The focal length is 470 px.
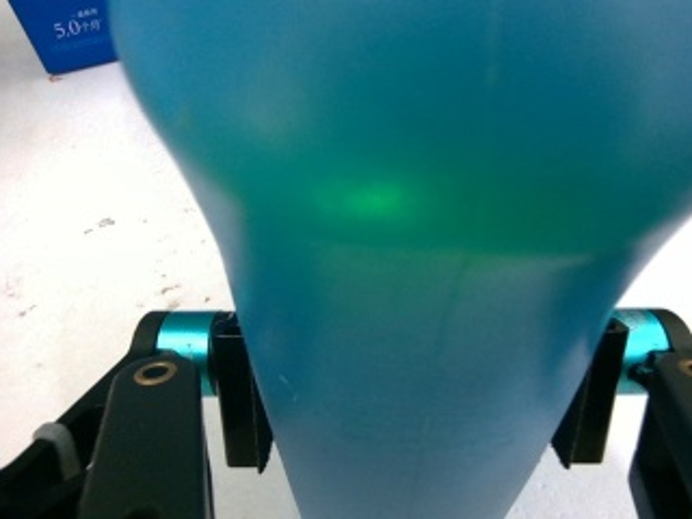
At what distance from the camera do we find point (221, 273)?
0.224 metres

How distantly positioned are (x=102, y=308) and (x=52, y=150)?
0.483 feet

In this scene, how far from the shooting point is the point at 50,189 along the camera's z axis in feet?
0.892

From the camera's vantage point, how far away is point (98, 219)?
0.831ft

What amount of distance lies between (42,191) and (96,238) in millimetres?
61

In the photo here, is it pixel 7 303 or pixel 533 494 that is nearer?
pixel 533 494

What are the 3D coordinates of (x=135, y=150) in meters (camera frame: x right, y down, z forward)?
(-0.132, -0.069, 0.295)

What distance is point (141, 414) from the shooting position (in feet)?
0.199

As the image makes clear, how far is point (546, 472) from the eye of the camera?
0.160 metres

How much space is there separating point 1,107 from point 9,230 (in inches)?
5.78

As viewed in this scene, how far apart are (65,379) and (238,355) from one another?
14.7 centimetres

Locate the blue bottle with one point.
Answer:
(453, 249)

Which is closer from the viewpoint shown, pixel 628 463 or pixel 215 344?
pixel 215 344

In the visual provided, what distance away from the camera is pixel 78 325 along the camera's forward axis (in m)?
0.207

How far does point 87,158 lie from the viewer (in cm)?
29.1

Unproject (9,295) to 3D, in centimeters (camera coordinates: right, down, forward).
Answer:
(-15.8, 1.7, 22.0)

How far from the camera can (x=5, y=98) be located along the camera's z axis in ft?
1.134

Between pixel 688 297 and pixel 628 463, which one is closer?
pixel 628 463
